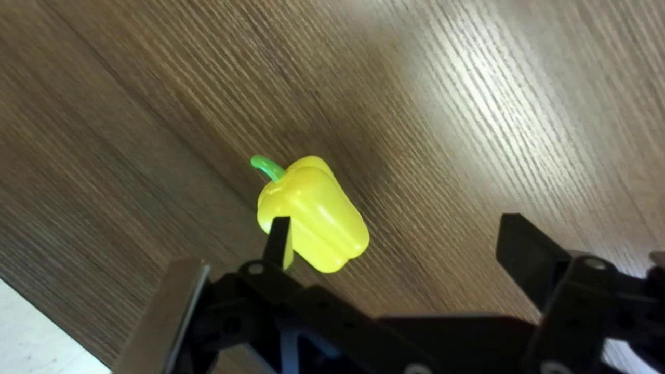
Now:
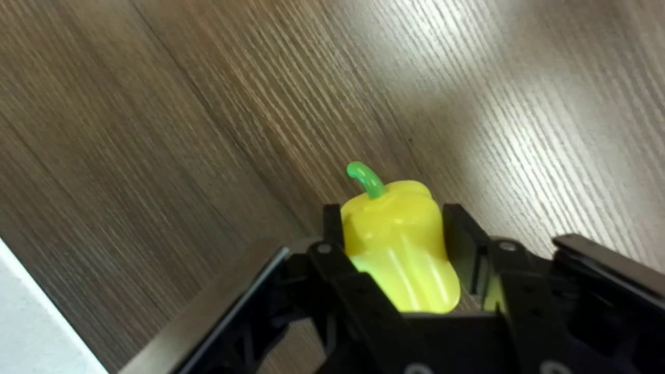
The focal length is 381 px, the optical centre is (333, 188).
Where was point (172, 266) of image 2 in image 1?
[110, 232]
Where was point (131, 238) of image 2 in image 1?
[65, 210]
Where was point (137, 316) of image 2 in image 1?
[85, 281]
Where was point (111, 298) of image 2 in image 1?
[57, 267]
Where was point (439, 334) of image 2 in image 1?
on the gripper
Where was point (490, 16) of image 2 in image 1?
out of view
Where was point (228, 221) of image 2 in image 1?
[156, 184]
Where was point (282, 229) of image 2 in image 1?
[208, 188]
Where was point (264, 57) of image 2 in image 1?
[164, 22]
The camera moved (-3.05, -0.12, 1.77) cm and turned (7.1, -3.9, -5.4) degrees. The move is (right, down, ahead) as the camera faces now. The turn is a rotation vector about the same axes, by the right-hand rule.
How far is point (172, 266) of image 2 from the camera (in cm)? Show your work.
In image 1: (110, 232)
Lens distortion: small
With the camera's turn undone = (110, 232) rotated by (-7.1, 3.9, 5.4) degrees = (135, 258)
Parallax in x = 135 - 172 = -37 px
Pixels from centre = 135 - 333 = -198 px
Depth = (focal length × move right - pixels from centre × move ahead) / parallax = (381 × (-3.05) - (-198) × 1.77) / (-37) = (-1162.05 - (-350.46)) / (-37) = -811.59 / (-37) = 21.9 cm
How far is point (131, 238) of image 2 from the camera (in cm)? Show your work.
In image 1: (65, 210)
Lens distortion: small
With the camera's turn undone = (65, 210) rotated by (-7.1, 3.9, 5.4) degrees = (96, 232)
Parallax in x = 96 - 131 = -35 px
Pixels from centre = 96 - 333 = -237 px
Depth = (focal length × move right - pixels from centre × move ahead) / parallax = (381 × (-3.05) - (-237) × 1.77) / (-35) = (-1162.05 - (-419.49)) / (-35) = -742.56 / (-35) = 21.2 cm
